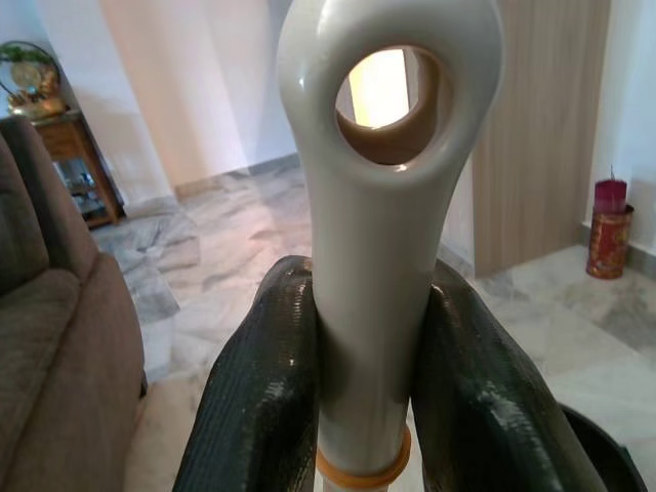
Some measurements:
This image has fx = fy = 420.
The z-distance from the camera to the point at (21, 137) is 88.7 cm.
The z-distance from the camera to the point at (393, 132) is 6.3 cm.
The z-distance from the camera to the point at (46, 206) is 89.9 cm.
